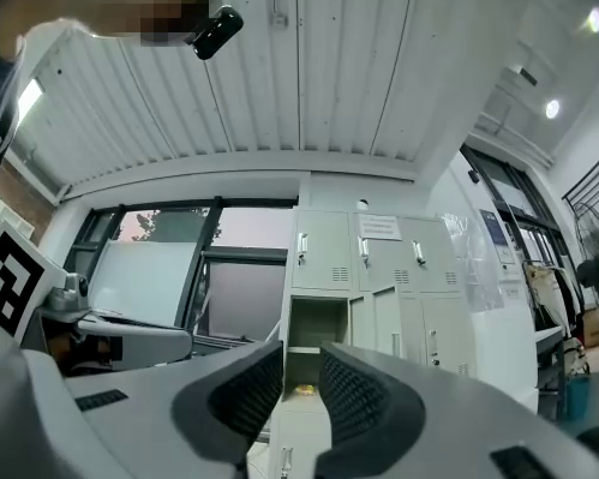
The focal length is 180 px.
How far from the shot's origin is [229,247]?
1606 millimetres

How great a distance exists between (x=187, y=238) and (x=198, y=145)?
98.9cm

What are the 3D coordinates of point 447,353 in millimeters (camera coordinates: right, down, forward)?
(632, 475, 557)

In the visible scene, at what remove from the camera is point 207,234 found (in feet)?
5.54

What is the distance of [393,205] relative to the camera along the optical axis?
155.5 cm

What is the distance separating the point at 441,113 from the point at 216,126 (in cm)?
201.1

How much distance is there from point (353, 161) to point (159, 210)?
2.36 meters

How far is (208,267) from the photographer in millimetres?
1605

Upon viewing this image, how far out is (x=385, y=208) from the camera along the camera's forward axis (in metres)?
1.54

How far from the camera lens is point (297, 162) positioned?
67.70 inches

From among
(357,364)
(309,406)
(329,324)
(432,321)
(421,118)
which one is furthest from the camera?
(421,118)

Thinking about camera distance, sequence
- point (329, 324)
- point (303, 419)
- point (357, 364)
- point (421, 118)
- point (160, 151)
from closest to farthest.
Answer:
point (357, 364) → point (303, 419) → point (329, 324) → point (421, 118) → point (160, 151)

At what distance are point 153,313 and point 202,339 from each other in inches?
23.21

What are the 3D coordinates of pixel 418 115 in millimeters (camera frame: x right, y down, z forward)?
(1042, -1119, 1291)

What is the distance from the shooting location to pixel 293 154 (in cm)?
175.3

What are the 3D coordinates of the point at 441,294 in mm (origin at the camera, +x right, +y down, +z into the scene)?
(661, 247, 694)

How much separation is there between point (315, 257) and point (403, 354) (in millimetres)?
514

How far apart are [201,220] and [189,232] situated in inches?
7.27

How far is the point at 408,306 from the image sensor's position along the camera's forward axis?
67.6 centimetres

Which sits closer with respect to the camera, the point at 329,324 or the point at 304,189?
the point at 329,324

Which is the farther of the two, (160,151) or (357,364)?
(160,151)

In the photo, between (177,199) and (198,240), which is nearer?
(198,240)

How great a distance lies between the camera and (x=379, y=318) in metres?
0.53
